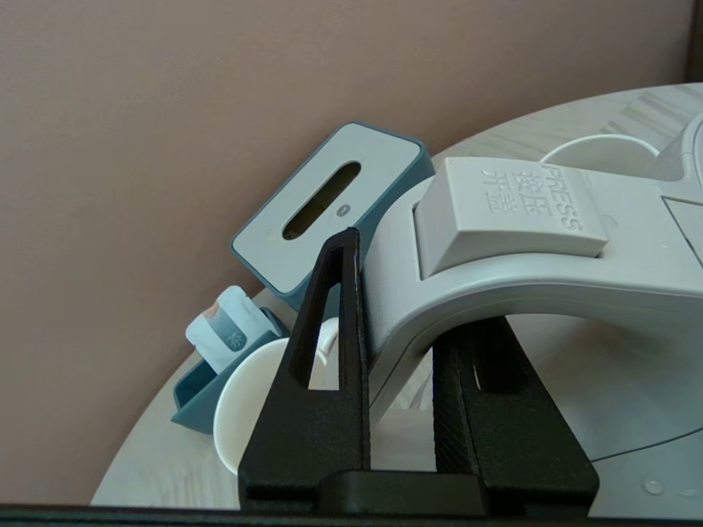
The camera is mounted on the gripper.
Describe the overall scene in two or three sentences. A black two-fingered gripper is positioned around the curved handle of a white appliance that has a button marked PRESS. Behind it, on a pale round table against a plain pinkish-brown wall, are a blue-grey box with a slot in its top, white cups and a small blue-grey holder with packets in it.
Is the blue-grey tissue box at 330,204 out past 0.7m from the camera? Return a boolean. False
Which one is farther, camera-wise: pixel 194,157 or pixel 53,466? pixel 53,466
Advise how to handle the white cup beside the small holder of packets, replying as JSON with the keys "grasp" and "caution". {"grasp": "Grip it gently by the handle or the side wall and keep it upright", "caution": "It may be breakable or hold liquid, so avoid squeezing hard or knocking nearby items"}
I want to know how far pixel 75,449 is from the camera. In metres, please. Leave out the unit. 0.53
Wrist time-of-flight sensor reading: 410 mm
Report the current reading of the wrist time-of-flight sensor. 410 mm
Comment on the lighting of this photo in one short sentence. The lighting is soft and rather dim.
